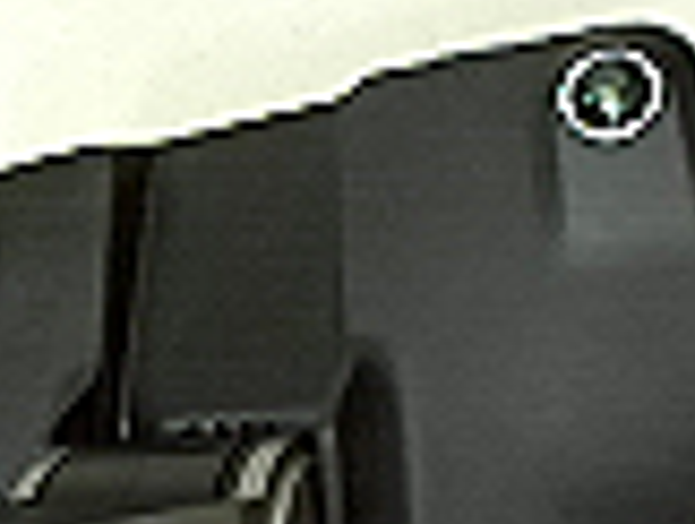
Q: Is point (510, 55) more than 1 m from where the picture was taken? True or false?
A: false
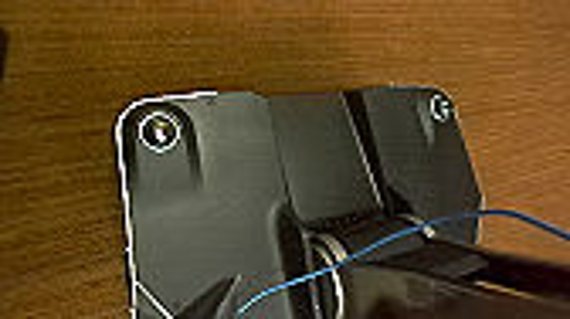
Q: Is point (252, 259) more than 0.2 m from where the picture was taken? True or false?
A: true
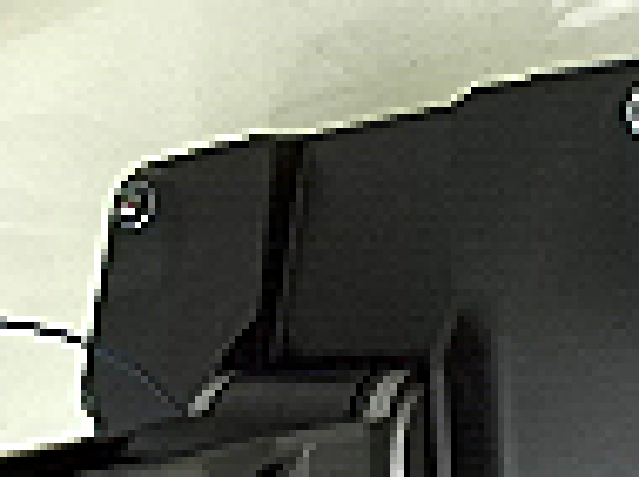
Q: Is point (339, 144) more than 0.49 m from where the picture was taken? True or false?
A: true
